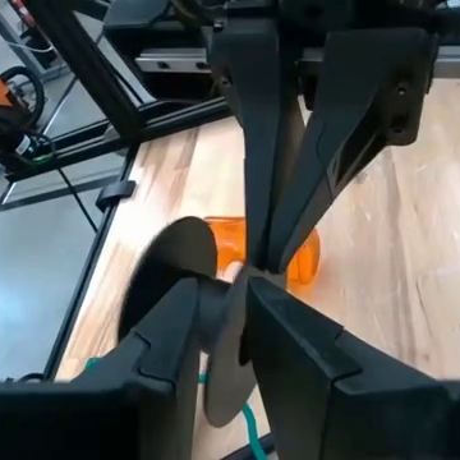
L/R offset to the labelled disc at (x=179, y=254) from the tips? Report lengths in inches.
0.4in to the left

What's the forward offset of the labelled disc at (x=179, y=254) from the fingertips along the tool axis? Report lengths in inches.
1.8in

